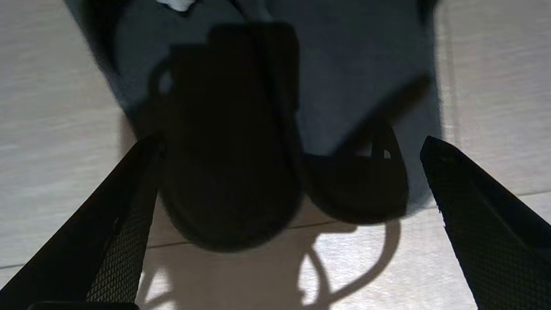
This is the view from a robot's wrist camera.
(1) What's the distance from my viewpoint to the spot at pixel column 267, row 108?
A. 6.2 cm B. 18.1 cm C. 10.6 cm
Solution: B
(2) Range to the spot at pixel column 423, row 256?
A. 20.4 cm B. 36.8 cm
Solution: A
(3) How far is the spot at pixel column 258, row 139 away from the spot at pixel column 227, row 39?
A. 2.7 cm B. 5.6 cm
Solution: B
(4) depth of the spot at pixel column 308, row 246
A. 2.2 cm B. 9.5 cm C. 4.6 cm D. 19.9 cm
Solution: D
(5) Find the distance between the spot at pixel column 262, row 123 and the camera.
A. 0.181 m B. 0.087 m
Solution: A
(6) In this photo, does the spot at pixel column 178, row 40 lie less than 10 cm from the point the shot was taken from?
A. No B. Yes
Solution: A
